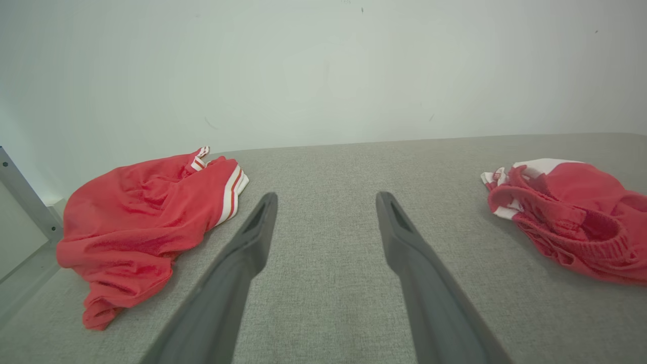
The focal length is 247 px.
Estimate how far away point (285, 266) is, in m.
0.245
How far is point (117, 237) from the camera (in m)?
0.221
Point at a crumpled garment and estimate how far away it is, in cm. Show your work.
Location: (147, 213)
Opposite edges: (74, 271), (236, 160)
Size in the image = sqrt((236 - 74)**2 + (271 - 160)**2) = 196 px
Actual size ~ 22.4 cm
Depth = focal length * actual size / size in the image = 247 * 22.4 / 196 = 28.2 cm
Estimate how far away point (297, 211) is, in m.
0.308
